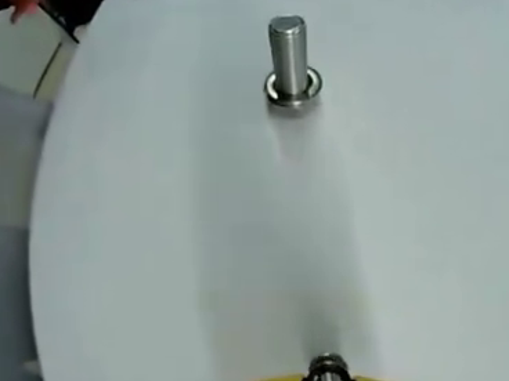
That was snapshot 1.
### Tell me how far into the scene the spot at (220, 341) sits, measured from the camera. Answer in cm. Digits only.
14

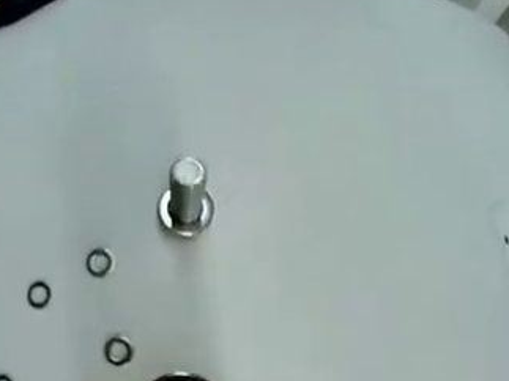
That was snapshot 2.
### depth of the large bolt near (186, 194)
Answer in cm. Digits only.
17

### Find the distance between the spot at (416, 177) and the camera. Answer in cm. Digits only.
29

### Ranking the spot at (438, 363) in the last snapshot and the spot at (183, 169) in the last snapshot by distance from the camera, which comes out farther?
spot at (438, 363) in the last snapshot

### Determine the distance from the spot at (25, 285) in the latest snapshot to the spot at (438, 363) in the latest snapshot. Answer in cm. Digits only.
33

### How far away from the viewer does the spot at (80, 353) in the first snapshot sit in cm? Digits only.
16

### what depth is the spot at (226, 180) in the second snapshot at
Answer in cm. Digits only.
24

